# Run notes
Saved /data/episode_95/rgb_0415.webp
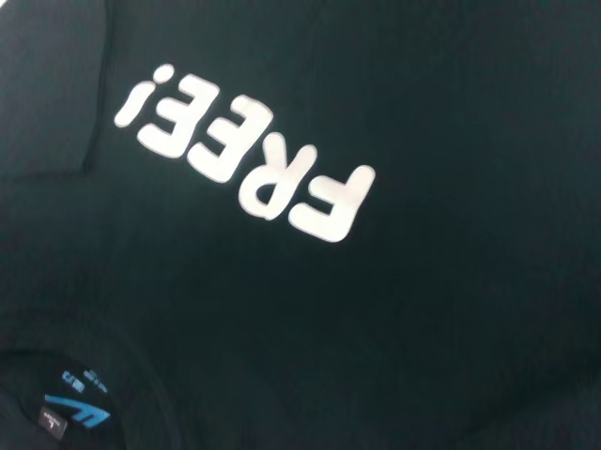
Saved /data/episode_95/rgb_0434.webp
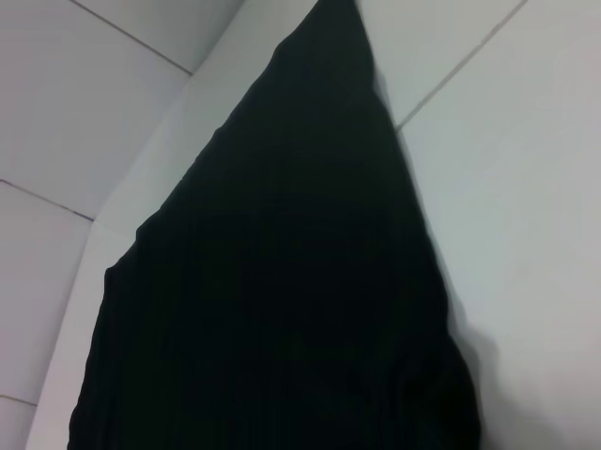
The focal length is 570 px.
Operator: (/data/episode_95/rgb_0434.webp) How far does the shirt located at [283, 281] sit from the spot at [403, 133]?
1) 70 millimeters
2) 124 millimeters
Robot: 2
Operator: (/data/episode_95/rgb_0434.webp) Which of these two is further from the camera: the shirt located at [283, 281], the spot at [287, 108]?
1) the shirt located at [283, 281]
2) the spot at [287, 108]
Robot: 2
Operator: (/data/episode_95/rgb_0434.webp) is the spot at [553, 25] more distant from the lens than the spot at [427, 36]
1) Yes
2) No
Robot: 2
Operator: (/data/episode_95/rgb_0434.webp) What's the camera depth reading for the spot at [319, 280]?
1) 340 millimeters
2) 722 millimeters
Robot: 1
